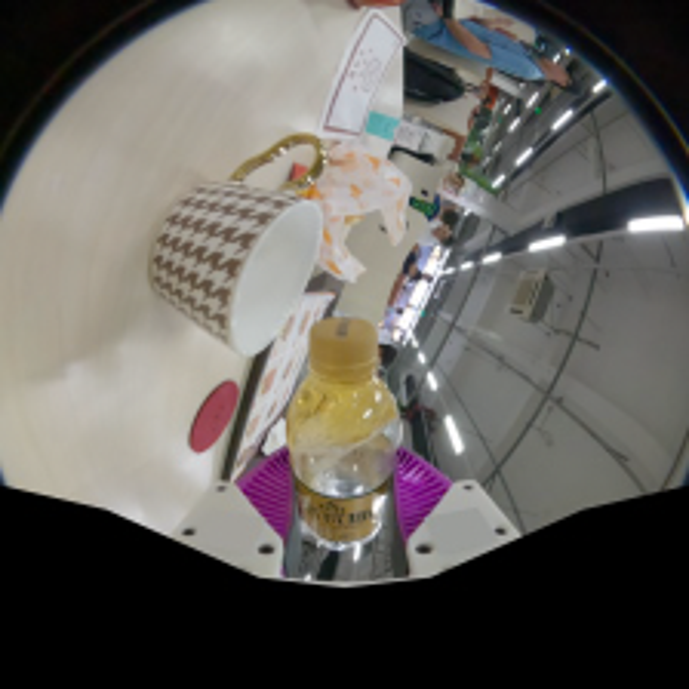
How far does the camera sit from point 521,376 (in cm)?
377.0

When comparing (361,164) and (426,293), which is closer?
(361,164)

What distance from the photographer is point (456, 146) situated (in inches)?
171.82

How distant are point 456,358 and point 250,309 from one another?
673.2 centimetres

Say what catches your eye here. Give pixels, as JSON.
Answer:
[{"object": "grey ceiling", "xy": [579, 293]}]

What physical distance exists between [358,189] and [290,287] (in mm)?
132

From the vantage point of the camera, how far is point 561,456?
2310 mm

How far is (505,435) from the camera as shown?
361.7 centimetres

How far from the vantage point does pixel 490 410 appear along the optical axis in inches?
168.78

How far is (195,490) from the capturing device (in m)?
0.26

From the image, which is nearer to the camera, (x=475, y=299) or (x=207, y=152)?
(x=207, y=152)

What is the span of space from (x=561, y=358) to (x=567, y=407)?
0.79 meters

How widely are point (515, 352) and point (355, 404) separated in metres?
5.05

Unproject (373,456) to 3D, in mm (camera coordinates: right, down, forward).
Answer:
(10, 43, 96)

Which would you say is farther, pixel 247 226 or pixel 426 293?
pixel 426 293

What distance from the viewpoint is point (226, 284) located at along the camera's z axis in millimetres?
88

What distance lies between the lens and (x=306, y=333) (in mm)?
475

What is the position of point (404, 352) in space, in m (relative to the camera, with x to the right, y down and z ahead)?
(1.721, 0.271, 7.826)
